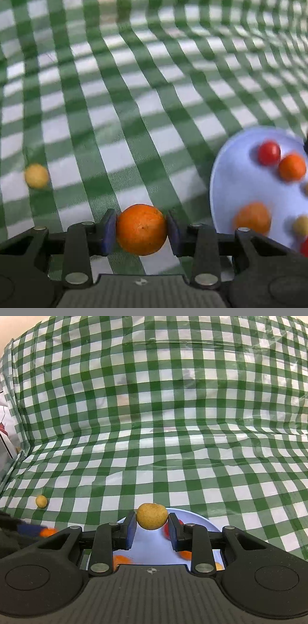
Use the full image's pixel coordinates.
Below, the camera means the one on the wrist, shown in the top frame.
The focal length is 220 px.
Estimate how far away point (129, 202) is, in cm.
21.8
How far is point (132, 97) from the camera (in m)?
0.28
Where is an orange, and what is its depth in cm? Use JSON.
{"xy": [141, 233], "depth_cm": 13.3}
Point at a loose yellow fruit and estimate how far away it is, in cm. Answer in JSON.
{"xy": [36, 175], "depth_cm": 20.2}
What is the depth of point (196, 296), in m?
0.05
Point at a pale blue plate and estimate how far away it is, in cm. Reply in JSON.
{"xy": [225, 176], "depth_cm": 22.4}
